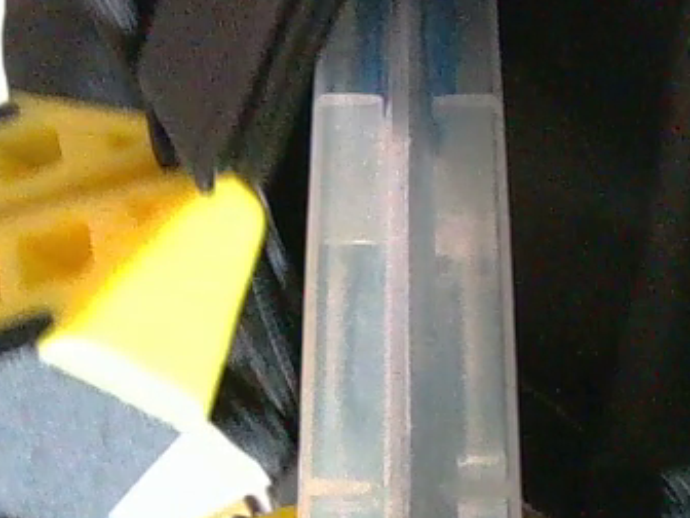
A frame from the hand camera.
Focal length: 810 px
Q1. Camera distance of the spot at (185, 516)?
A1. 871 mm

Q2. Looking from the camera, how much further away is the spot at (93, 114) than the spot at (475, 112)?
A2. 66 mm

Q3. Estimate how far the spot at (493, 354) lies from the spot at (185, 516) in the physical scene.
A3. 870 mm

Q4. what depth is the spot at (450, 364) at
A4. 63 mm

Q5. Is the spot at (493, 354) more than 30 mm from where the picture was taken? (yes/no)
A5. yes

